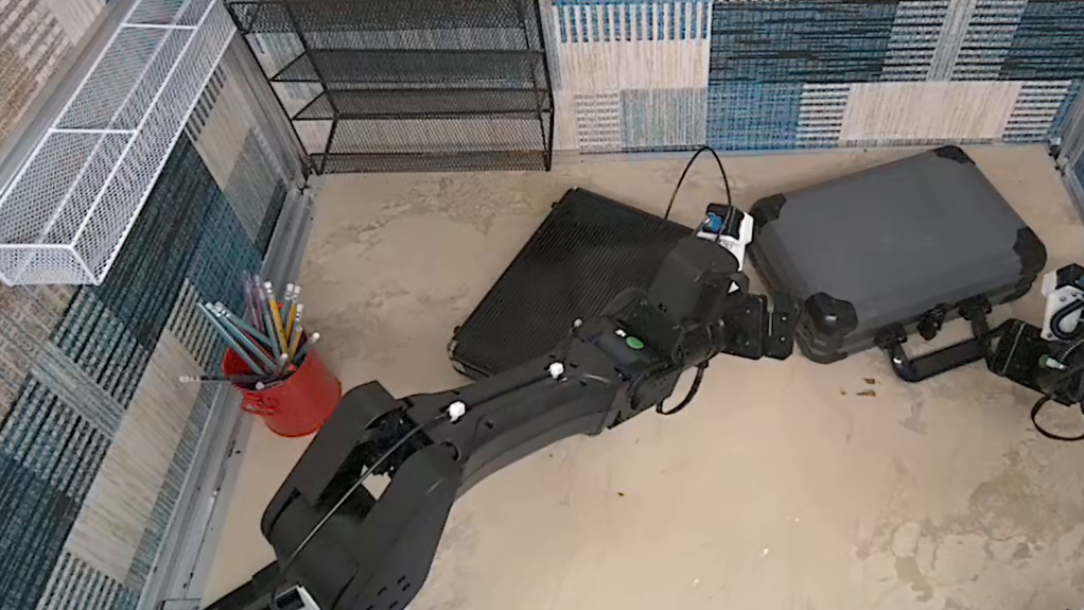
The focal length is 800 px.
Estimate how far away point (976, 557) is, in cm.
85.5
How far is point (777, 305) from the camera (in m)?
0.785
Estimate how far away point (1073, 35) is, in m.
1.115
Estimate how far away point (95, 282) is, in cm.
66.7
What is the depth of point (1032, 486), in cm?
90.1
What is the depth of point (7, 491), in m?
0.709
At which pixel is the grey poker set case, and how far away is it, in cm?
(903, 243), 99.2 cm
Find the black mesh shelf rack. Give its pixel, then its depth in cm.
(379, 51), 111.3 cm
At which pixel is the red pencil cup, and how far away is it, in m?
(307, 388), 0.991 m
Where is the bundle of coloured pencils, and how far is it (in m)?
(281, 342), 0.902 m
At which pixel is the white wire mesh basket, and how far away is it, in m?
(72, 206), 0.721 m
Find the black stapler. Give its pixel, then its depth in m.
(254, 605), 0.797 m
